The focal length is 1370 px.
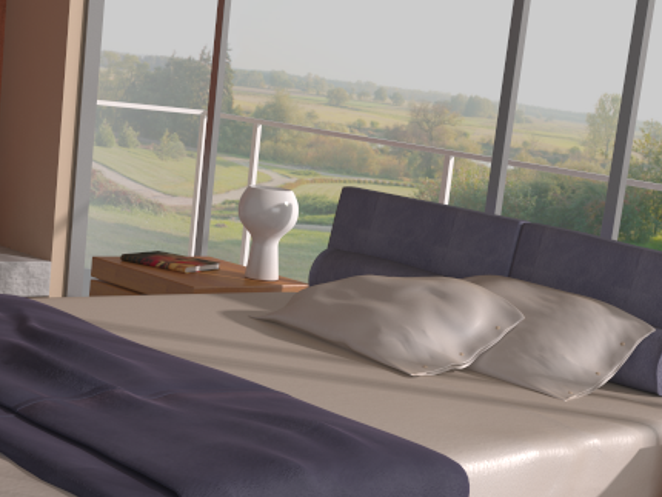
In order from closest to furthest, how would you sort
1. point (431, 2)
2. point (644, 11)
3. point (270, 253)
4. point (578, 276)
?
point (578, 276)
point (644, 11)
point (270, 253)
point (431, 2)

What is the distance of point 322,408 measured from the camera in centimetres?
317

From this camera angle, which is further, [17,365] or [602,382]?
[602,382]

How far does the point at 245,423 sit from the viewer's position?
2817 mm

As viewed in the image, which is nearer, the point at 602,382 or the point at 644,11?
the point at 602,382

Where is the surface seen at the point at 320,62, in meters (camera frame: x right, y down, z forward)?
(-0.16, -3.15, 23.71)

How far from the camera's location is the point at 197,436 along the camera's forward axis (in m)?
2.69

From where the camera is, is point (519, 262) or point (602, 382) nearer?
point (602, 382)

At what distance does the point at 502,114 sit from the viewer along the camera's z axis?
4.97 m

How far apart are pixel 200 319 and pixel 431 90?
65.8ft

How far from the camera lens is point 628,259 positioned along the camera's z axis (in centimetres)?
407

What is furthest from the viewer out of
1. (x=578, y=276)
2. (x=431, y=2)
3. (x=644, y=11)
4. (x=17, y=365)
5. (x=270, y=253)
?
(x=431, y=2)

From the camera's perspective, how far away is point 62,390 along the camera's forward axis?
294 centimetres

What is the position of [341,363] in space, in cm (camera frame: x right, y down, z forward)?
(3, 32, 373)

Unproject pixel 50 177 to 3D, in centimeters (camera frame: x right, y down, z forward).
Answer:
(-139, -34, 693)

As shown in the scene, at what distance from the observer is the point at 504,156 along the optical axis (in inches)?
196

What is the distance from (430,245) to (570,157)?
2001cm

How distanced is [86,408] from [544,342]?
147cm

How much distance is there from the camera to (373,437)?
288 centimetres

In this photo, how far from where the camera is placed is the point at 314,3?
2358 centimetres

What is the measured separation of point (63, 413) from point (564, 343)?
1.57 metres

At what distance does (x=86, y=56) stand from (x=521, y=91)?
17.8 metres

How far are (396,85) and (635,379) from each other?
20291 millimetres
